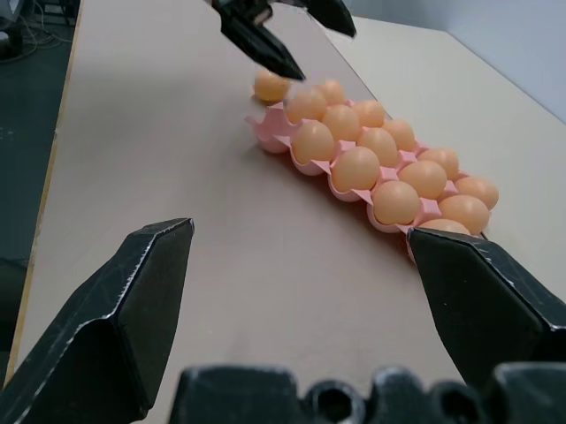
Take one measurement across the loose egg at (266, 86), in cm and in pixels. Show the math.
True size ≈ 3.7 cm
Edges: (254, 82), (285, 93)
Size in pixels = √((285 − 254)² + (93 − 82)²) = 33 px
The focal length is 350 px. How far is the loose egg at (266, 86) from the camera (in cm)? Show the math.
Depth = focal length × true size / size in pixels = 350 × 3.7 / 33 = 39.2 cm
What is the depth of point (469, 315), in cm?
7.4
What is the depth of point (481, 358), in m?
0.070
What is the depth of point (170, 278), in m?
0.080
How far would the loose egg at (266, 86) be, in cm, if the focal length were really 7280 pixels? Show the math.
Depth = focal length × true size / size in pixels = 7280 × 3.7 / 33 = 816.2 cm
